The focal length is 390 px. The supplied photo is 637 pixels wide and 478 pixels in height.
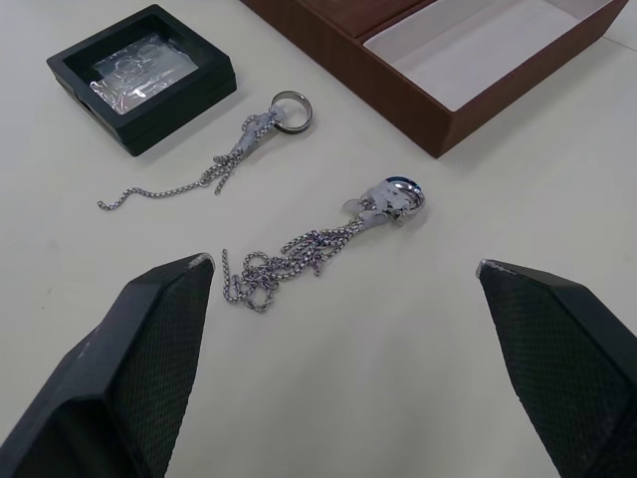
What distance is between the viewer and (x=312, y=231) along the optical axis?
169 mm

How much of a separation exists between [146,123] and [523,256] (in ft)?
0.600

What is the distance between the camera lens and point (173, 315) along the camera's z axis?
0.243 ft

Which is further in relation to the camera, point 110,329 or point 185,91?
point 185,91

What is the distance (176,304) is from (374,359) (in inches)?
3.56

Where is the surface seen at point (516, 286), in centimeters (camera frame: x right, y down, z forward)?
(4.4, 1.0, 8.4)

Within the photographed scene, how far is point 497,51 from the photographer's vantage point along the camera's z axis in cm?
22.1

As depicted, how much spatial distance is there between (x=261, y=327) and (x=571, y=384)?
0.108 m

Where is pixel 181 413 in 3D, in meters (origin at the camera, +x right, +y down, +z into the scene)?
(-0.027, 0.035, 0.079)

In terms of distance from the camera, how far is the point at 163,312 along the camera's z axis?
70 mm

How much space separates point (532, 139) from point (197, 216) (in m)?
0.172

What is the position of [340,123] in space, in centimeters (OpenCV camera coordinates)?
(1.3, -6.1, 20.1)

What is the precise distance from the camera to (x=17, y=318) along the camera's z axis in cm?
15.2

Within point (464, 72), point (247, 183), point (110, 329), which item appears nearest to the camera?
point (110, 329)

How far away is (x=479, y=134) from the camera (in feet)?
0.649

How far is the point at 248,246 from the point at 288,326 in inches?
1.55

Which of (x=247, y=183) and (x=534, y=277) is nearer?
(x=534, y=277)

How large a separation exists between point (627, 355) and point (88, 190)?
203 mm

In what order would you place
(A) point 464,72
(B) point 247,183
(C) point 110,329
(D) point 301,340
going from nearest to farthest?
(C) point 110,329 → (D) point 301,340 → (B) point 247,183 → (A) point 464,72

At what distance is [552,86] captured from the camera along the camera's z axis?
215mm

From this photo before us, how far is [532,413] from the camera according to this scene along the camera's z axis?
79mm

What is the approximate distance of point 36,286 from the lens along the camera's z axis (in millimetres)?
158

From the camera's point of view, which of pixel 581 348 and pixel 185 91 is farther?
pixel 185 91
